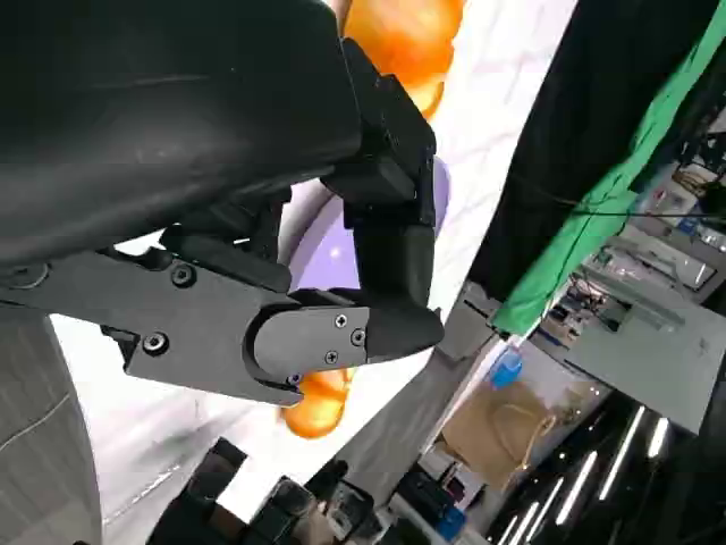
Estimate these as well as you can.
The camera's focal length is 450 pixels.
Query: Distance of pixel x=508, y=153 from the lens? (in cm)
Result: About 56.3 cm.
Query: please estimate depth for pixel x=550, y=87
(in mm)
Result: About 701 mm.
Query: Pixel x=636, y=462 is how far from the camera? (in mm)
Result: About 3646 mm from the camera.
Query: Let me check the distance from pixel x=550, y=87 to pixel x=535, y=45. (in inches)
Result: The distance is about 11.8 in.
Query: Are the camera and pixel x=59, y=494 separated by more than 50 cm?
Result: Yes
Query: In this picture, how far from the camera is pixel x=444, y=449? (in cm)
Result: It's about 136.4 cm away.
